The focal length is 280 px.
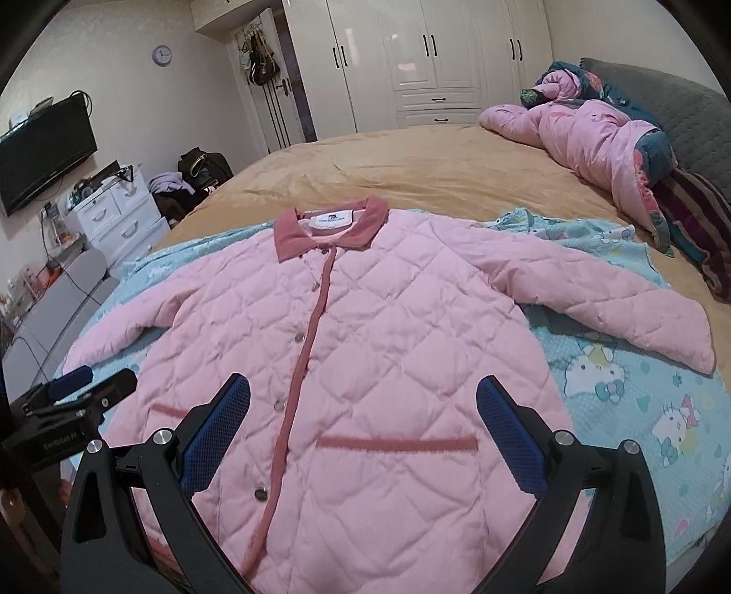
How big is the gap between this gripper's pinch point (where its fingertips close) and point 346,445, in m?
0.108

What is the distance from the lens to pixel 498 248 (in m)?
0.319

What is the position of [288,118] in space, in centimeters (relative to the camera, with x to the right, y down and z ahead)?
(-82.1, -196.0, 247.9)

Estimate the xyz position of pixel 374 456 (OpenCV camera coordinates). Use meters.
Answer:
(0.008, 0.120, 0.190)

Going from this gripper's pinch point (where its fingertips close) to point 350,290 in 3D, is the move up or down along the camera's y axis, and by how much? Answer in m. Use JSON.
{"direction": "up", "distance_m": 0.047}

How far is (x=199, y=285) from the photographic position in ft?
1.348

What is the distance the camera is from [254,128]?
2747 millimetres

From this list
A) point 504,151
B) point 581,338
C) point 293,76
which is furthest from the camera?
point 293,76

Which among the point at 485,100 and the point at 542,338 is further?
the point at 485,100

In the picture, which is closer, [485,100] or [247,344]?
[247,344]

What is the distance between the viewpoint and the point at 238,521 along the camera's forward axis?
162 millimetres

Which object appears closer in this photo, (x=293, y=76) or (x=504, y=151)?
(x=504, y=151)

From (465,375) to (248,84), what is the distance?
359.5cm

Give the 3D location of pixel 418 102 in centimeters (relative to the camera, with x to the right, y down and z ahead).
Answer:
(48.7, -176.4, 201.1)

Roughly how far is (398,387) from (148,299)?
0.454m

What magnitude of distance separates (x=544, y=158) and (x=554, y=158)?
3.9 centimetres

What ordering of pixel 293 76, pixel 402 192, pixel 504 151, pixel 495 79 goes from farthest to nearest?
1. pixel 293 76
2. pixel 495 79
3. pixel 504 151
4. pixel 402 192

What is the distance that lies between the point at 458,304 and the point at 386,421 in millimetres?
147

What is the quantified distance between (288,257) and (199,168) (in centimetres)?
194.6

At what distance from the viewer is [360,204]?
47.8 centimetres

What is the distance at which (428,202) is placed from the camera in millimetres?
501

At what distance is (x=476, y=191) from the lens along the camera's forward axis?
507 millimetres

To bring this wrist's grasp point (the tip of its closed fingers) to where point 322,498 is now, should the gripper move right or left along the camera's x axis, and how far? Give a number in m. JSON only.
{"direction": "left", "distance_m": 0.032}

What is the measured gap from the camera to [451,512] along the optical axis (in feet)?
0.480

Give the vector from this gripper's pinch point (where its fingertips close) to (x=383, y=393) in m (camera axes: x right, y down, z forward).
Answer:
(0.016, 0.044, 0.102)

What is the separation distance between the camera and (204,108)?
77.16 inches

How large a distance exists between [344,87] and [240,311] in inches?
99.10
